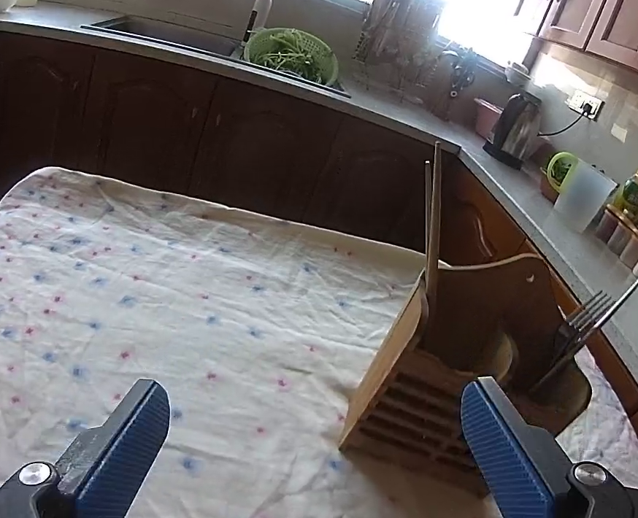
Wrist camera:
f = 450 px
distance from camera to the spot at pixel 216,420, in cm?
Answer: Looks like 31.4 cm.
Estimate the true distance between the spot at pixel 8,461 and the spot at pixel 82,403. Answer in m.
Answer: I'd say 0.074 m.
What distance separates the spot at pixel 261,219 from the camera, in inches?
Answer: The camera is 21.1 in from the spot at pixel 261,219.
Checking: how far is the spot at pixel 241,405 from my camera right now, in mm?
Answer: Roughly 335 mm from the viewpoint.
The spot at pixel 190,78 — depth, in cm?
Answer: Its depth is about 109.7 cm.
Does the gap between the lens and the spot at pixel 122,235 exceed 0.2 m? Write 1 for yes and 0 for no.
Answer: 1
